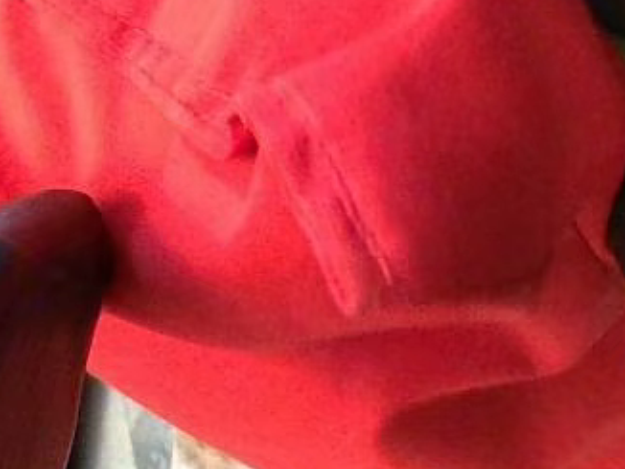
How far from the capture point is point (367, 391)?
112mm

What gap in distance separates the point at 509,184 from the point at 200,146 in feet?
0.113

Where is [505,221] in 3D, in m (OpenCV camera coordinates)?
(0.021, -0.001, 0.085)

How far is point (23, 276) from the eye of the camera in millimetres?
71

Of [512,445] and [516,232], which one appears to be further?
[512,445]

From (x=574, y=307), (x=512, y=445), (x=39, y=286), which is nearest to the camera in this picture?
(x=39, y=286)

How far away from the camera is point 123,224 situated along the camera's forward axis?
97mm

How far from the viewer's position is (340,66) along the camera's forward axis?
3.11 inches

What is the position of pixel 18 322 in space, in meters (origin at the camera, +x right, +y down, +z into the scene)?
(-0.027, 0.008, 0.069)

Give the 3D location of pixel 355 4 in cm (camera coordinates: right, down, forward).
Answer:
(0.5, -2.6, 8.8)

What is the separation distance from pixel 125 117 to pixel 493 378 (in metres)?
0.060

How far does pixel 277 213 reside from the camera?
0.262ft

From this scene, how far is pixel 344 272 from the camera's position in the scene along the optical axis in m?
0.077

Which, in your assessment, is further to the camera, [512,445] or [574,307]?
[512,445]

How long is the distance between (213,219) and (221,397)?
4.4 centimetres

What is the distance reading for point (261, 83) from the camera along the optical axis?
0.270 feet

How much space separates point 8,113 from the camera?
0.386 ft

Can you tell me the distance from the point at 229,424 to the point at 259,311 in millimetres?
44

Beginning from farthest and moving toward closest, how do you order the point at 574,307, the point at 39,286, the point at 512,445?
1. the point at 512,445
2. the point at 574,307
3. the point at 39,286

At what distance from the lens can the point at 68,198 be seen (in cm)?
8.9

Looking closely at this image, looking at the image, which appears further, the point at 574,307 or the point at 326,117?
the point at 574,307

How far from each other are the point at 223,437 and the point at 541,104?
77 millimetres
